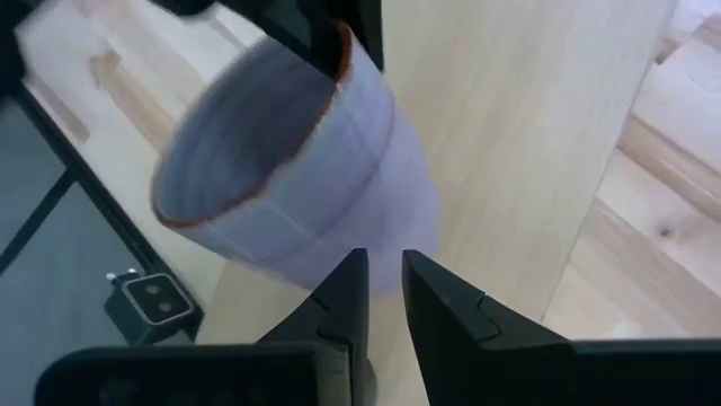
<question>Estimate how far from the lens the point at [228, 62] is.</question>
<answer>Approximately 31.8 cm</answer>
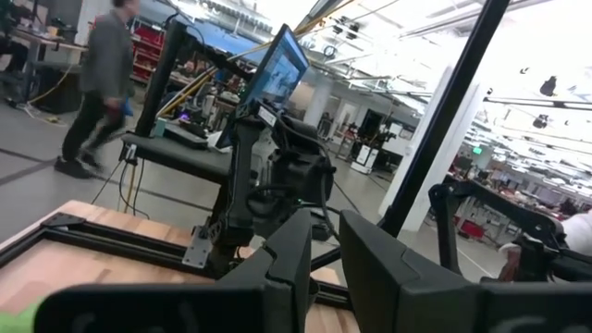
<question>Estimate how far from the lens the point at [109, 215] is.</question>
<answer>Approximately 76.2 cm</answer>
